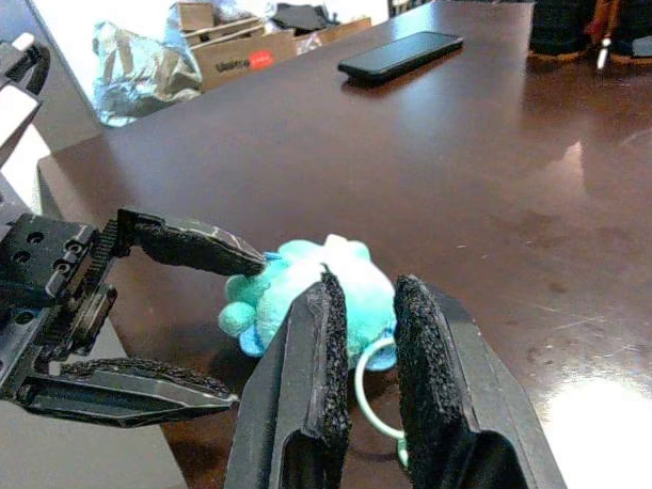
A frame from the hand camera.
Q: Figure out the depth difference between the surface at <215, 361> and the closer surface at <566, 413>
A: 4.4 cm
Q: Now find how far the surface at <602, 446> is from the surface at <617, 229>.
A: 13.4 cm
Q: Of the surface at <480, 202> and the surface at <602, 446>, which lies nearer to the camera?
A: the surface at <602, 446>
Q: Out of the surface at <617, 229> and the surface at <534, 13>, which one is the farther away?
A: the surface at <534, 13>
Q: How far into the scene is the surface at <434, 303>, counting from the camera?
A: 9.0 cm
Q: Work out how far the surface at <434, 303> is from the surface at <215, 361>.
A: 14.8 cm
